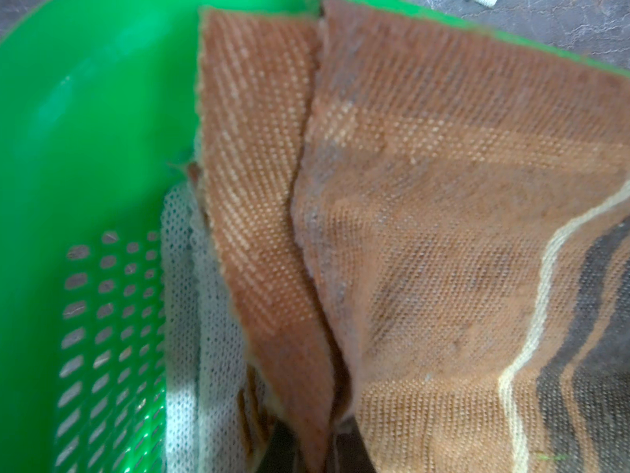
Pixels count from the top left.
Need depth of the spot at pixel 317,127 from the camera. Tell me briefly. Maybe 60 millimetres.
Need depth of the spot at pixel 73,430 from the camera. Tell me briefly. Maybe 74 millimetres.
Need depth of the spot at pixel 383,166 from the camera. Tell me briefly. Maybe 68 millimetres.
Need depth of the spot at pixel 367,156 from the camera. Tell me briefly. Maybe 65 millimetres.
